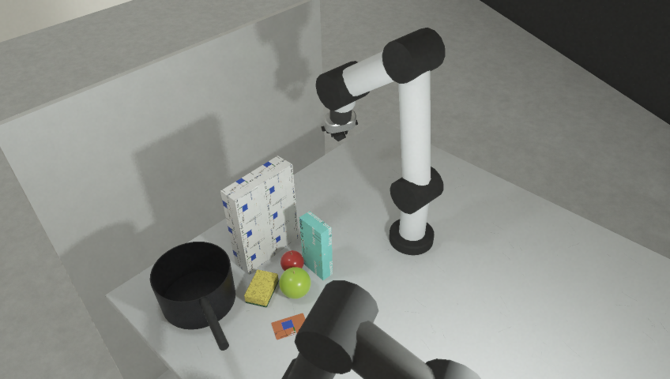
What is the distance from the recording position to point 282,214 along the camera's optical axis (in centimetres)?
145.4

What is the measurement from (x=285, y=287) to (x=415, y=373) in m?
0.665

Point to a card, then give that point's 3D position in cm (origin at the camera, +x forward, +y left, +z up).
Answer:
(287, 326), at (133.0, 11.9, -34.7)

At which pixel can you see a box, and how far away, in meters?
[261,213], 1.383 meters

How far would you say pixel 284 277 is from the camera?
1.364 m

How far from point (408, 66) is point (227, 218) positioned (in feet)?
1.964

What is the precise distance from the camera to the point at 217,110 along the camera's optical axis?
1.840 meters

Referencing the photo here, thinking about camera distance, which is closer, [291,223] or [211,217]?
[291,223]

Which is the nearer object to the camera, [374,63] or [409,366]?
[409,366]

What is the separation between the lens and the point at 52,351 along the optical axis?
2.366 metres

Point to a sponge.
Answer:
(261, 288)

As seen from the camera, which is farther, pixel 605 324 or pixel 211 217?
pixel 211 217

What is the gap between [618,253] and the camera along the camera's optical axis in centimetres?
149.9

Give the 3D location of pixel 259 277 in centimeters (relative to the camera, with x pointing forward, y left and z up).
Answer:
(141.3, 20.3, -23.7)

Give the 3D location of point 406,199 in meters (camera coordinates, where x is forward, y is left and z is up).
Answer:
(1.390, -0.189, -0.026)

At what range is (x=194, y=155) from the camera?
185.6cm

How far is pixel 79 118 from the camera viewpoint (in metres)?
1.481

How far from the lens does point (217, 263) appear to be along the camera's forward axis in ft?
4.716

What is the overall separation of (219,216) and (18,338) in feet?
3.932

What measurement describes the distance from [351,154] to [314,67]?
0.458 metres
